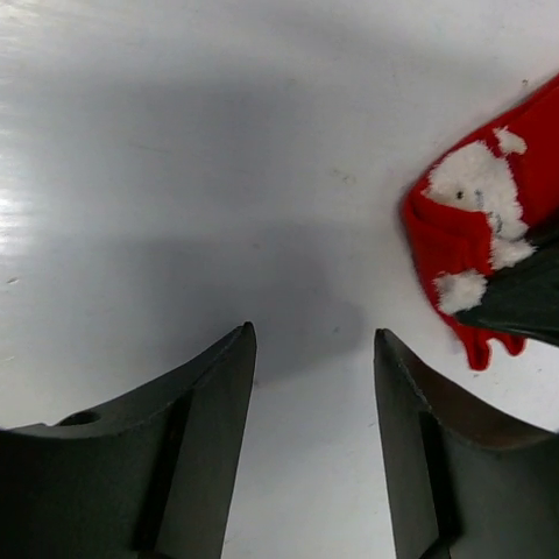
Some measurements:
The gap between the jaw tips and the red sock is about 4.3 inches.
